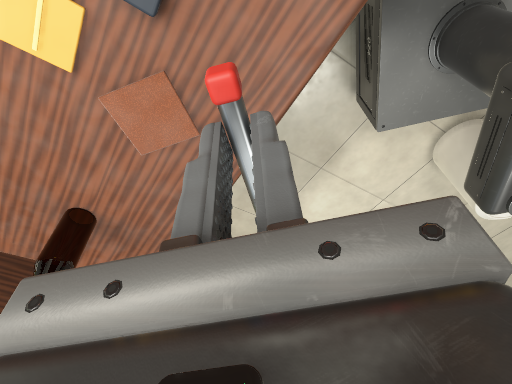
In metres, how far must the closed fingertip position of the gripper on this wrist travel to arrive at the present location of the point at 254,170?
0.047

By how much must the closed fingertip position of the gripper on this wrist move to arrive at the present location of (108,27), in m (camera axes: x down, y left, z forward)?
(-0.178, 0.178, 0.224)

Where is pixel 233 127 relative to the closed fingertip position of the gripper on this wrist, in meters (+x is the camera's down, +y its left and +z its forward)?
(-0.001, 0.003, -0.011)

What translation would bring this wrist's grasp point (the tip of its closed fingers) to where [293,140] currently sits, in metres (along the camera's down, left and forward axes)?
(-0.207, -0.180, 1.218)

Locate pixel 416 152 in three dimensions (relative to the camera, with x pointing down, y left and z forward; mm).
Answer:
(-192, -779, 1447)

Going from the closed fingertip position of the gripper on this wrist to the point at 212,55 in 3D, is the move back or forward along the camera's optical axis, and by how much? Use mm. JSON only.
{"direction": "forward", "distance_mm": 252}

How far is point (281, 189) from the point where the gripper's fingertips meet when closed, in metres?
0.062

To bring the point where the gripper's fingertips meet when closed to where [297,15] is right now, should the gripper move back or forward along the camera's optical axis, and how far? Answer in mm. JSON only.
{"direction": "forward", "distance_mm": 224}

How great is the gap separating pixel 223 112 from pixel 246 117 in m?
0.011

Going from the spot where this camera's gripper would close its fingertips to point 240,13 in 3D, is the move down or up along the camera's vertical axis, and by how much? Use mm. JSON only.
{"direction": "up", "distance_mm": 193}

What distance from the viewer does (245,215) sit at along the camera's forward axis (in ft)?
5.546

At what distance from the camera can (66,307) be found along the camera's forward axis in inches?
2.71

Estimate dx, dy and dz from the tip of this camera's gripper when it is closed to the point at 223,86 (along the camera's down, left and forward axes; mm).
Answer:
(-15, 6, -27)

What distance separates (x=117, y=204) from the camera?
1.903ft

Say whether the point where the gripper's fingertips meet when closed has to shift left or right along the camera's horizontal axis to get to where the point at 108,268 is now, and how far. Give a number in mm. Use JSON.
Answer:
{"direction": "left", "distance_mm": 29}

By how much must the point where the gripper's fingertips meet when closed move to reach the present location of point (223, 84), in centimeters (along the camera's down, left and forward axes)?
(-1.5, 0.6, -2.7)

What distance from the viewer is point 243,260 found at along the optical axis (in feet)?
0.218

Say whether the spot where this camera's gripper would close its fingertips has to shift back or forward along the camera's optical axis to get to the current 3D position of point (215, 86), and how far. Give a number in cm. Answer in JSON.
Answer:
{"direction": "back", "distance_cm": 2.7}

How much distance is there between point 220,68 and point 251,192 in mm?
69
